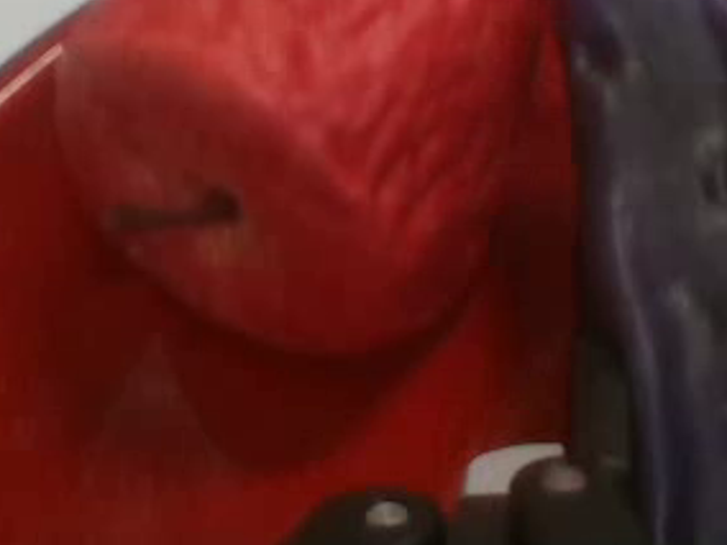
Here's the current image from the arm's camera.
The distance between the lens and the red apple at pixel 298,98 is eight inches.
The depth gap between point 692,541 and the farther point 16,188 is four inches.
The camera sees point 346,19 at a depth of nine inches.
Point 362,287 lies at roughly nine inches from the camera.
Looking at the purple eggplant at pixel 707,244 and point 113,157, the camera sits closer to the purple eggplant at pixel 707,244.
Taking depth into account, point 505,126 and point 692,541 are three inches apart.
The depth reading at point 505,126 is nine inches.
